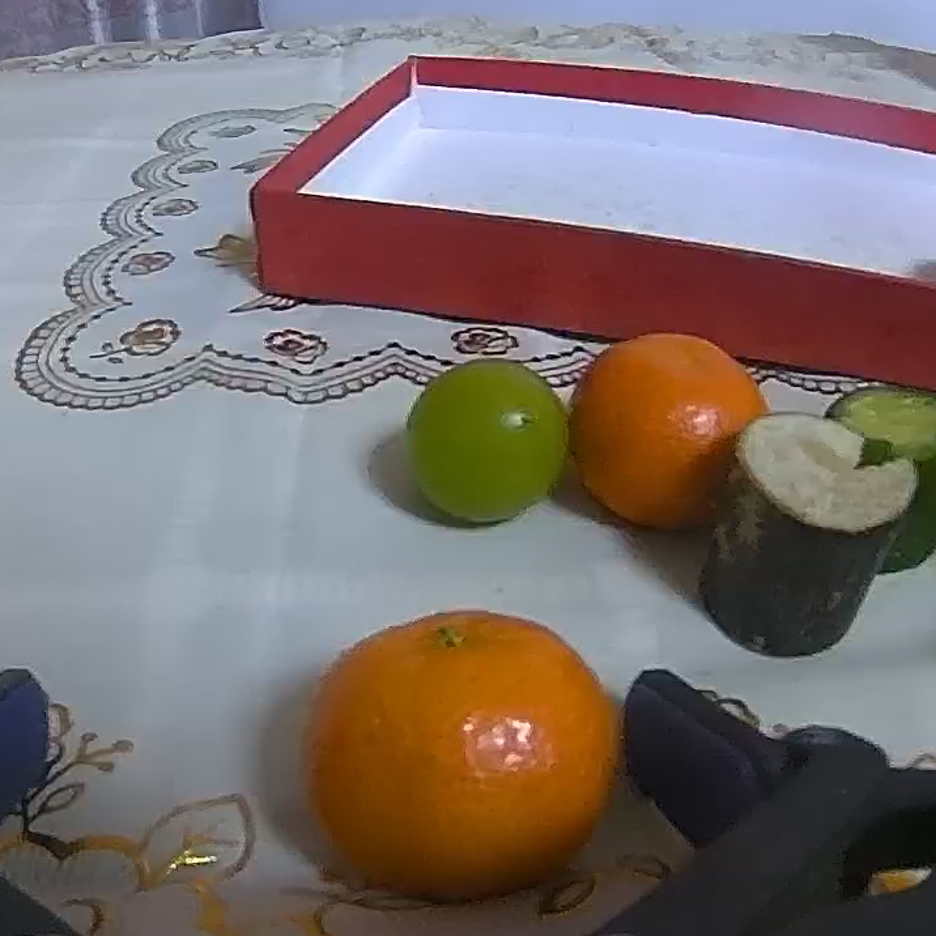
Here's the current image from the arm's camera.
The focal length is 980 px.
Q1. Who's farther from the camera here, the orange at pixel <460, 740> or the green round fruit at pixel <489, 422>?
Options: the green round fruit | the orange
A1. the green round fruit

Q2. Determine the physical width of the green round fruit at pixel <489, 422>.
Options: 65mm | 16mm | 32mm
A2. 32mm

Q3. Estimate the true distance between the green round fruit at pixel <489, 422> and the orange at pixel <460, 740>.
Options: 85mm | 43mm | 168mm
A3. 85mm

